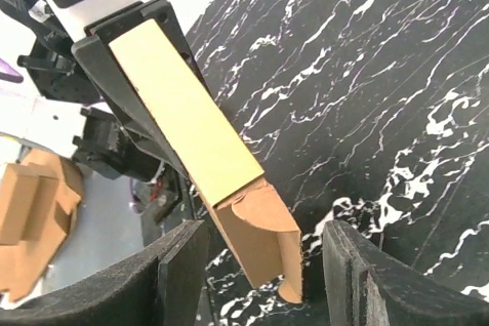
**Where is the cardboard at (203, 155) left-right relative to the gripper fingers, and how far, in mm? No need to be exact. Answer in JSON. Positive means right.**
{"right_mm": -32}

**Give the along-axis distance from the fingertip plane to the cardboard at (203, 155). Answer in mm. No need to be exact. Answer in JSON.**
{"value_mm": 58}

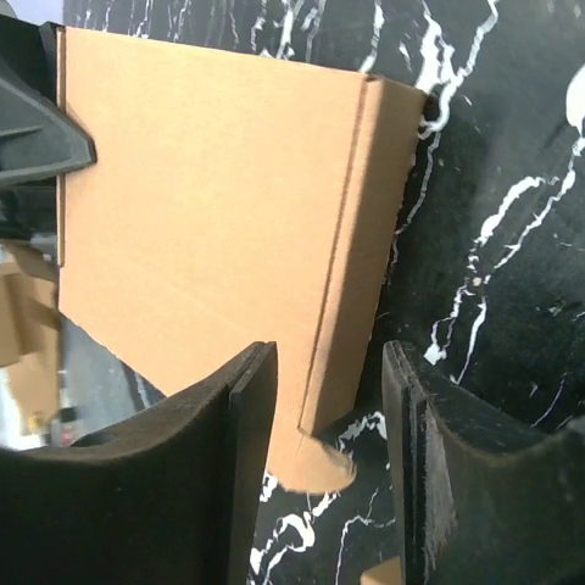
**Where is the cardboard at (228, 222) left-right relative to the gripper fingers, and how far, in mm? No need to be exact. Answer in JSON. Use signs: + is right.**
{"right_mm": -41}

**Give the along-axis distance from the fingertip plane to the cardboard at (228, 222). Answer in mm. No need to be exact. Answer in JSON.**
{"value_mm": 64}

